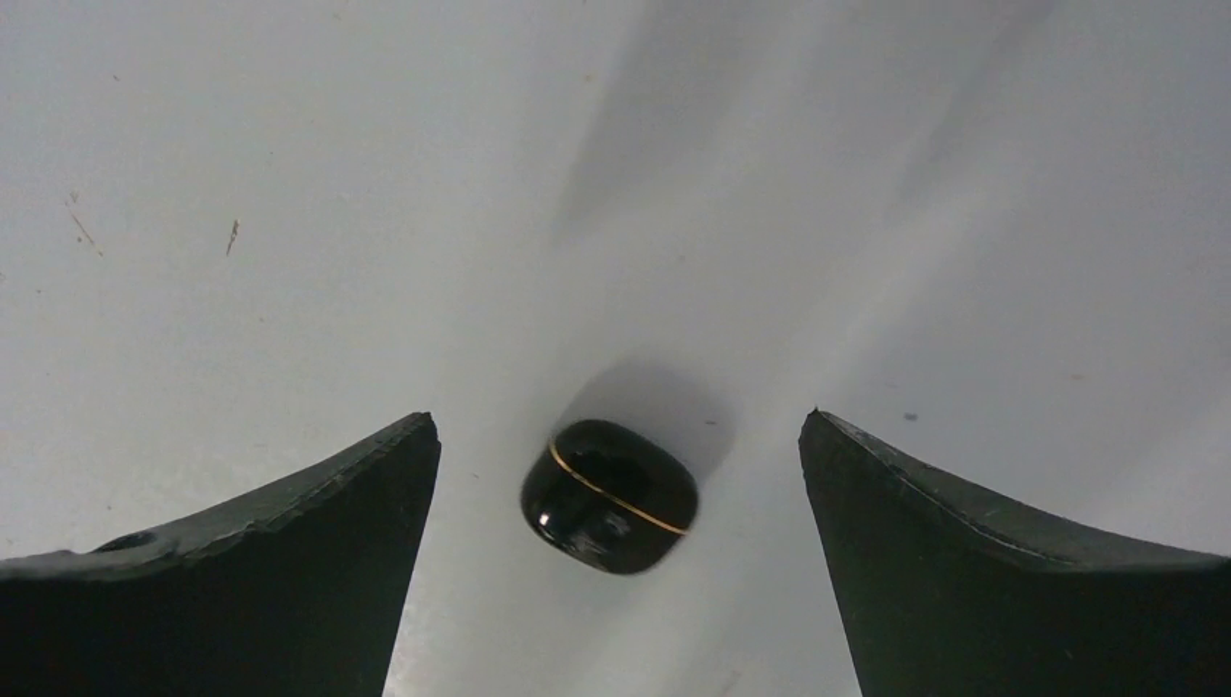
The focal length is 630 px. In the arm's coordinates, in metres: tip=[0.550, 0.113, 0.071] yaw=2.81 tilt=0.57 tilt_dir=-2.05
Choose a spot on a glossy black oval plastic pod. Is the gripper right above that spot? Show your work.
Glossy black oval plastic pod: pixel (608, 492)
Going straight down, the gripper lands at: (604, 357)
Gap right in the picture ≈ -0.001 m
Gap up in the picture ≈ -0.035 m
Picture right, in the arm's axes = (cos(yaw), sin(yaw)) = (cos(2.81), sin(2.81)) = (-0.946, 0.326)
Picture up, in the arm's axes = (-sin(yaw), cos(yaw)) = (-0.326, -0.946)
Move = gap right × picture right + gap up × picture up = -0.001 × (-0.946, 0.326) + (-0.035) × (-0.326, -0.946) = (0.012, 0.033) m
New position = tip + move = (0.550, 0.113) + (0.012, 0.033) = (0.562, 0.146) m
Distance to move = √(0.012² + 0.033²) = 0.035 m
Lined up (within 0.02 m)? 0.035 ≥ 0.02, so no
